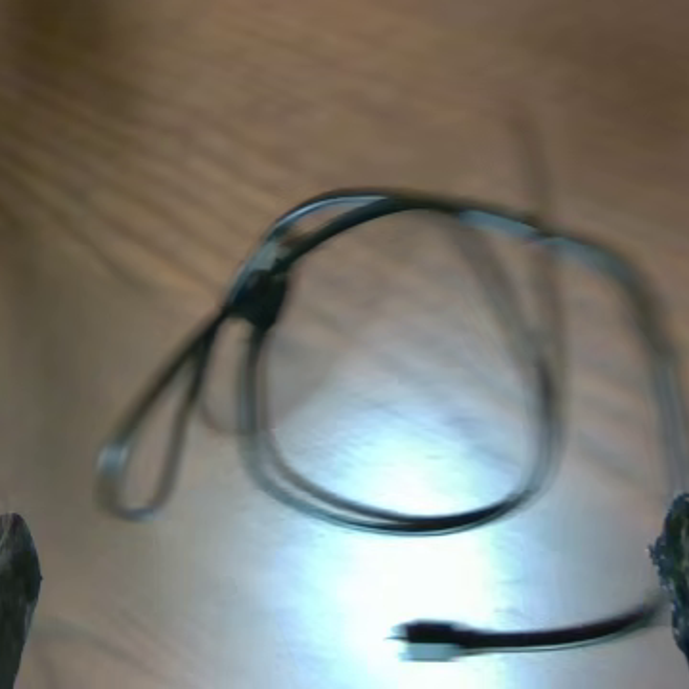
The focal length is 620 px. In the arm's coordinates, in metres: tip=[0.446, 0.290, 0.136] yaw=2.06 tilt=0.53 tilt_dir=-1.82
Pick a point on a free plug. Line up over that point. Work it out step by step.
Free plug: pixel (423, 638)
Going straight down, the gripper lands at: (490, 410)
Gap right in the picture ≈ -0.024 m
Gap up in the picture ≈ -0.095 m
Picture right, in the arm's axes = (cos(yaw), sin(yaw)) = (cos(2.06), sin(2.06)) = (-0.470, 0.883)
Picture up, in the arm's axes = (-sin(yaw), cos(yaw)) = (-0.883, -0.470)
Move = gap right × picture right + gap up × picture up = -0.024 × (-0.470, 0.883) + (-0.095) × (-0.883, -0.470) = (0.095, 0.023) m
Target = tip + move = (0.446, 0.290) + (0.095, 0.023) = (0.541, 0.313) m
Distance to move = √(0.095² + 0.023²) = 0.098 m
Lined up before the move (within 0.02 m)? 0.098 ≥ 0.02, so no
